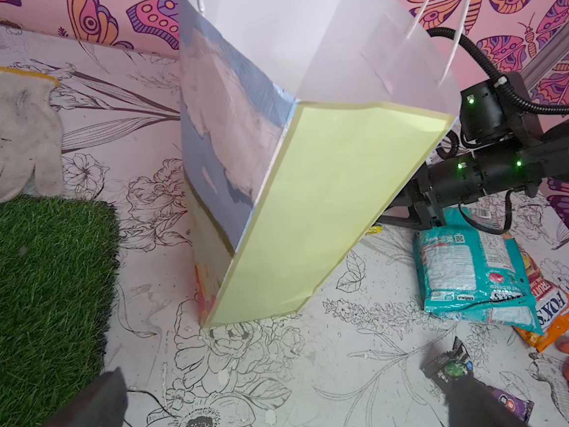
The camera's distance to the point at (63, 228) comes out to thirty-four centimetres.
The actual distance between the point at (33, 352) and the point at (229, 154) is close to twenty-four centimetres.
In camera coordinates, the point at (34, 363) has a depth of twenty-seven centimetres.
